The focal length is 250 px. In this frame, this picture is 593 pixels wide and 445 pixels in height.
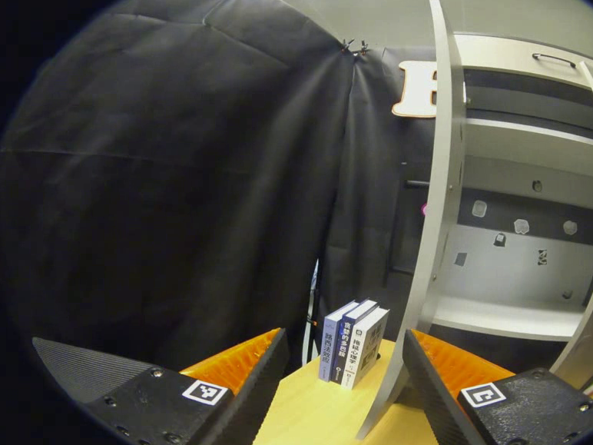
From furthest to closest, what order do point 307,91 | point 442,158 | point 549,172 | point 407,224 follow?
point 407,224, point 307,91, point 549,172, point 442,158

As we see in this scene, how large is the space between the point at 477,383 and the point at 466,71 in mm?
606

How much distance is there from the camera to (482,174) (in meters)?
0.528

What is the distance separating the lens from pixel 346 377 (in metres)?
0.544

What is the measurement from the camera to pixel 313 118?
28.19 inches

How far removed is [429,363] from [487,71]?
603 mm

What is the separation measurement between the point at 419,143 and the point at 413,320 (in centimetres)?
73.0

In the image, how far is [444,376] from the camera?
73 millimetres

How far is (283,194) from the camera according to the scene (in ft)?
2.241

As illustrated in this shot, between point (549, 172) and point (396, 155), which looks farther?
point (396, 155)

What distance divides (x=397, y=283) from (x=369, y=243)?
0.193m

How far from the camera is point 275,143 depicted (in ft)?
2.043

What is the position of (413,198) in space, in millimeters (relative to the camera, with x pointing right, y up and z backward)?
(383, 92, -739)

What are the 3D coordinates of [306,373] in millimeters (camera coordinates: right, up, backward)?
(2, -519, -623)

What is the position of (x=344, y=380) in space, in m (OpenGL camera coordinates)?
(0.107, -0.505, -0.548)

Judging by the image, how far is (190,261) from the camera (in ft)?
1.641

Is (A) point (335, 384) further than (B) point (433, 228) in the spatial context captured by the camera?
Yes

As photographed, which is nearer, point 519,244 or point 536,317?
point 536,317

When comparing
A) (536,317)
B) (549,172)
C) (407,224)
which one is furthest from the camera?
(407,224)

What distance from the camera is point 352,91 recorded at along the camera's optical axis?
84.3 cm

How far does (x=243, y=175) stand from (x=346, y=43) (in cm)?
86.0

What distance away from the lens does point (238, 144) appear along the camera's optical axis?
54.7 centimetres

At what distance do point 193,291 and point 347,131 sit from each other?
30.20 inches
